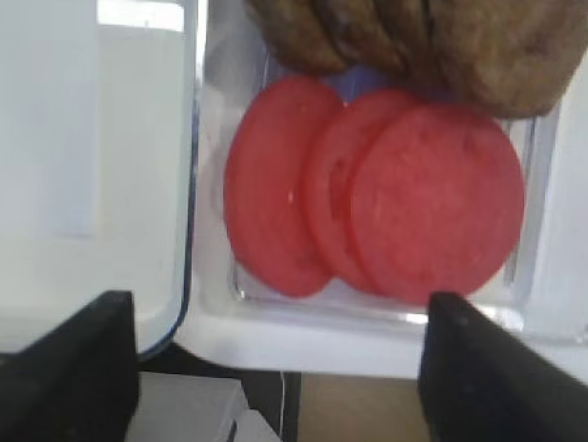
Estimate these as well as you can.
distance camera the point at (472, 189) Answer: 25.1 centimetres.
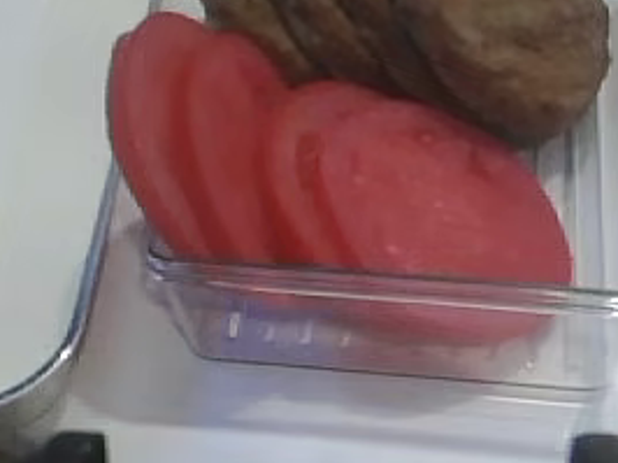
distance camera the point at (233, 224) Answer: 29.1 centimetres.
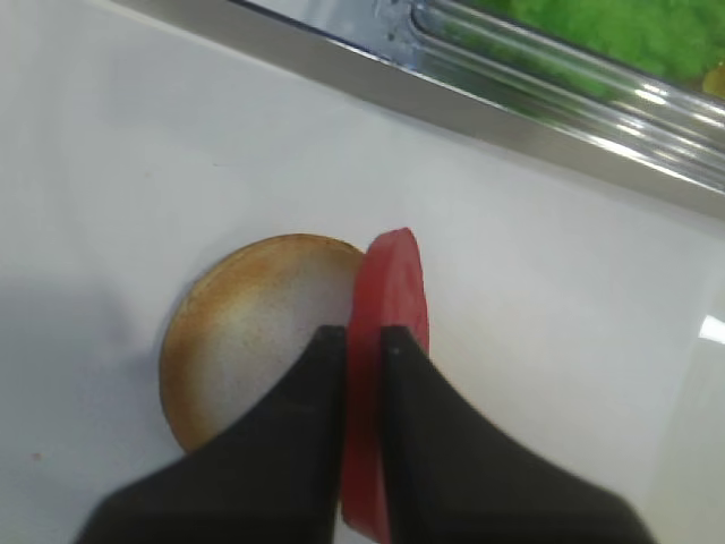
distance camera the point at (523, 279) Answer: 21.4 centimetres.
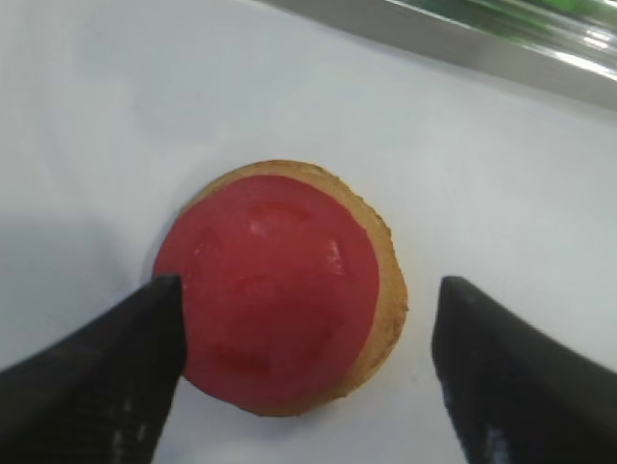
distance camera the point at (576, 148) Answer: 20.2 centimetres.
